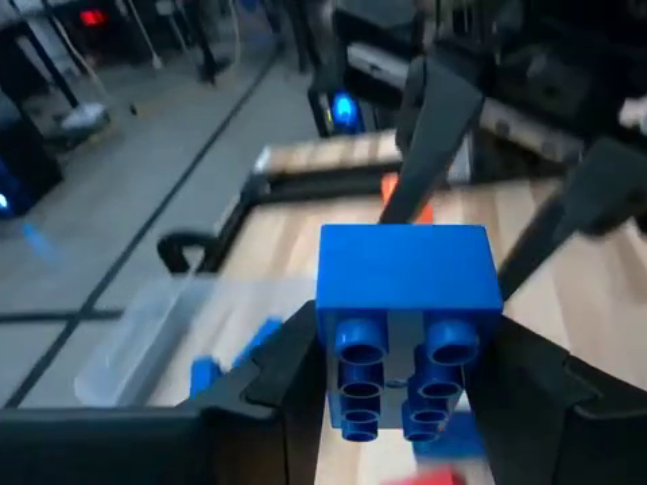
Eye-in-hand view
front-most of the surface at (231, 42), the surface at (507, 333) = surface at (507, 333)
the surface at (236, 77) observed depth (centimetres) = 420
the surface at (361, 284) → the surface at (236, 77) length (centimetres) = 449
the surface at (361, 284) depth (centimetres) = 8
the surface at (426, 360) z distance from camera (centimetres) = 8
the surface at (162, 101) observed depth (centimetres) = 418
the surface at (392, 313) depth estimate (centimetres) = 7
